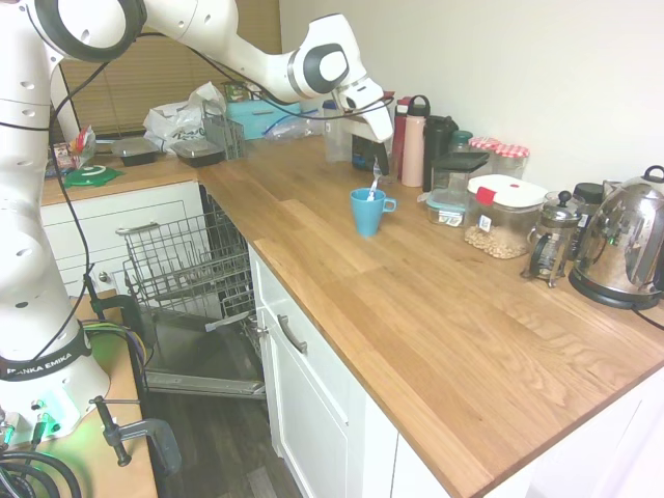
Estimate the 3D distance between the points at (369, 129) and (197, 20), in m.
0.38
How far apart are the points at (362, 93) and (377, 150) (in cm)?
13.2
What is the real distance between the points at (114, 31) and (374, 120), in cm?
47.5
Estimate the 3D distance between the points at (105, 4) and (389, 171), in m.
0.62
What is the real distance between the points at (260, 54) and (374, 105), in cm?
24.4
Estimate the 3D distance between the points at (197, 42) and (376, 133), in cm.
36.7
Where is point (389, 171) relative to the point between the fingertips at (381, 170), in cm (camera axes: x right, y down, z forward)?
1.5, 0.9, -3.3
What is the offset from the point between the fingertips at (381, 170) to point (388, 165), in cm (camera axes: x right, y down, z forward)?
1.1, -0.4, -4.3
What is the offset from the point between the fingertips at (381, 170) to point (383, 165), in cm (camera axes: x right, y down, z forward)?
-0.1, -0.2, -4.9
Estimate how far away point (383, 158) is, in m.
0.92
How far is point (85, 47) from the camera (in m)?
0.49
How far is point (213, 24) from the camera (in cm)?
61.2
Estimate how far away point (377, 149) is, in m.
0.90
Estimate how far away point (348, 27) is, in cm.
79.5
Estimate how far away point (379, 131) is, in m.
0.83
